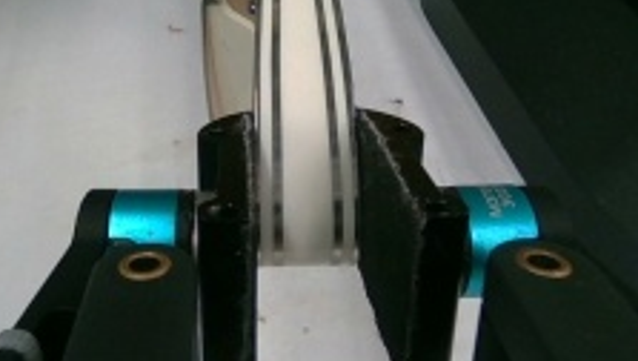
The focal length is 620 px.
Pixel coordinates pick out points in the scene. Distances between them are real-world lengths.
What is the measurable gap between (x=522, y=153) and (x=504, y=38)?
0.336 feet

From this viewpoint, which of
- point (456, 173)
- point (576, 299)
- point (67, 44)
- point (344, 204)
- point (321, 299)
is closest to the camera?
point (576, 299)

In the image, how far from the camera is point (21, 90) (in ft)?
1.03

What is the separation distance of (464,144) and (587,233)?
2.83 inches

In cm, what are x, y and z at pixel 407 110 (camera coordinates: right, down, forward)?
(4.5, -3.7, 33.3)

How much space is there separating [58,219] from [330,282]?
12.3 centimetres

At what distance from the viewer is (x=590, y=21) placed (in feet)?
1.31

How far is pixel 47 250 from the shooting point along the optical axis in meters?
0.26

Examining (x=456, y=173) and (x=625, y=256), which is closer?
(x=625, y=256)

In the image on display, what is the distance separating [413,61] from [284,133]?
0.29 metres

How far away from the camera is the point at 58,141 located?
0.29 meters

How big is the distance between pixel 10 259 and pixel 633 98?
1.075ft

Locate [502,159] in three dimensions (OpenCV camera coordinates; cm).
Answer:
(8.9, -1.1, 32.0)

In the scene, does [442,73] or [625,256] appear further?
[442,73]

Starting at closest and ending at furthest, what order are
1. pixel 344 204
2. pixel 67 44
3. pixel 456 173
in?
pixel 344 204 < pixel 456 173 < pixel 67 44

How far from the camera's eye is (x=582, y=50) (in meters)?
0.38

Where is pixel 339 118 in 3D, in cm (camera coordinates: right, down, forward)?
(0.3, -0.9, 8.9)

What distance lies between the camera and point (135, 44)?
13.64 inches

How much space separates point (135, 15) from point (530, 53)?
0.23 meters

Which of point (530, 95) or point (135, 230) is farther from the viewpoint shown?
point (530, 95)

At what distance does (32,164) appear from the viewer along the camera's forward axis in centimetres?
28.4

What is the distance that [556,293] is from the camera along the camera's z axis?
6.5 cm

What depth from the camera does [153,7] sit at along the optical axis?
1.214 ft
